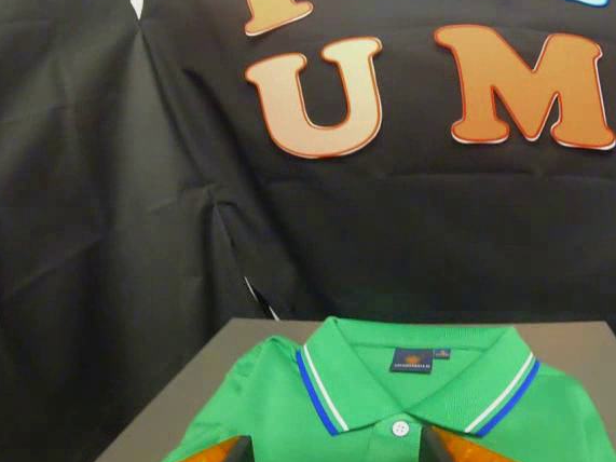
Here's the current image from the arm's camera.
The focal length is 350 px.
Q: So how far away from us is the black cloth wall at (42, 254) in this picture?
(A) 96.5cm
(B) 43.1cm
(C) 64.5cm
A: C
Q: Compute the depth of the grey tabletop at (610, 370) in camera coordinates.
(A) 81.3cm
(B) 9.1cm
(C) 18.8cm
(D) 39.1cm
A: C
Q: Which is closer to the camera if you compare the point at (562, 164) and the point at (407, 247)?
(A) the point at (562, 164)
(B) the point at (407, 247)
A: A
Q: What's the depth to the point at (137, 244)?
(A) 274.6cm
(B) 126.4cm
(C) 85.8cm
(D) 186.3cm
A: C
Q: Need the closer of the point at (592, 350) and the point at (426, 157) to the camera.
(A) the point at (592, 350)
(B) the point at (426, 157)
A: A
